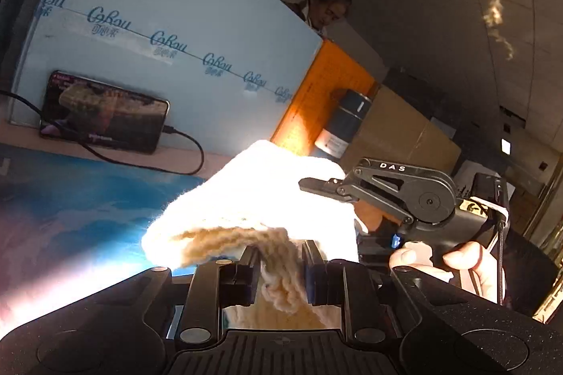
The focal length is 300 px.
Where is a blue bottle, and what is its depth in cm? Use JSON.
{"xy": [342, 125], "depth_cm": 59.4}
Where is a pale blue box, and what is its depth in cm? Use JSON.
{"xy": [155, 33], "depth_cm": 29.3}
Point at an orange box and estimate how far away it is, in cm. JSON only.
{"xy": [334, 92], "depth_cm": 60.7}
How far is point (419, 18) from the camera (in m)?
3.05
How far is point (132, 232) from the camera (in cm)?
20.7
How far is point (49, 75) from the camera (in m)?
0.22
